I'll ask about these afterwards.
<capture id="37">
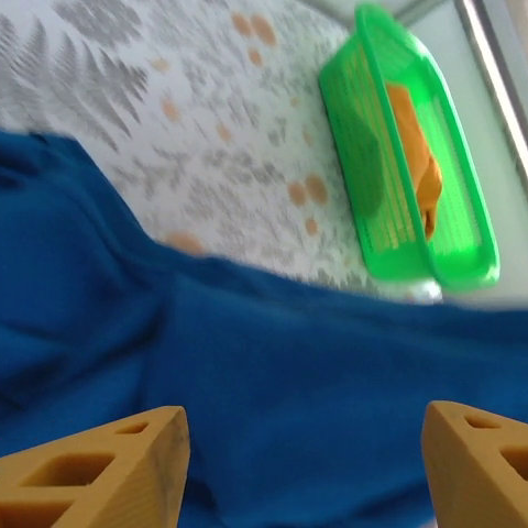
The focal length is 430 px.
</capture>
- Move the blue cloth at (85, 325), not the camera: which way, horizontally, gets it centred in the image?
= right
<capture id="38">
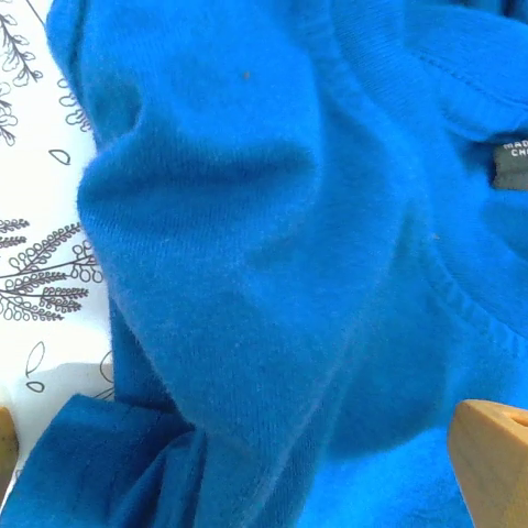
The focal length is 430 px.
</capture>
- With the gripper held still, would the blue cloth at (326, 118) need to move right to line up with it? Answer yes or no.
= no
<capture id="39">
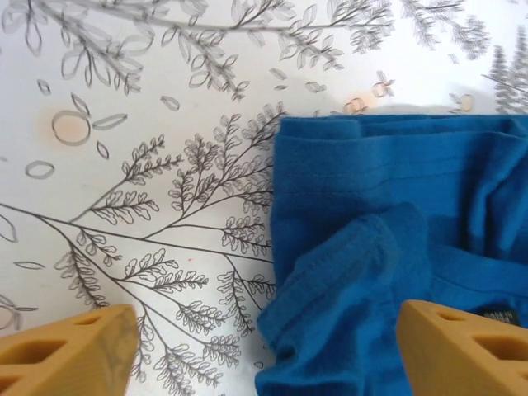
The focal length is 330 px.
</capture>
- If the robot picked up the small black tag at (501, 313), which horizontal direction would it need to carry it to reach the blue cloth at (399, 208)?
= left
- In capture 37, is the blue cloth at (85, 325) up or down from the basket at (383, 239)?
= down
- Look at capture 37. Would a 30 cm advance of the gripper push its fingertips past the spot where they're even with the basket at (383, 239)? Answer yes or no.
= no
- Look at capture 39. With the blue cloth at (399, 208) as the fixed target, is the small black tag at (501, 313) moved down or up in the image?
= up
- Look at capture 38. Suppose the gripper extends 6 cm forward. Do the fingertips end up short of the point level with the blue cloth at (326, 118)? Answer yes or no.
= no
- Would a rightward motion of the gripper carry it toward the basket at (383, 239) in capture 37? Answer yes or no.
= yes
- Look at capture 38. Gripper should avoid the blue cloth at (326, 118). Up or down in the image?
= down
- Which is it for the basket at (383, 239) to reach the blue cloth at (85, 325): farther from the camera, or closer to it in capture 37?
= closer
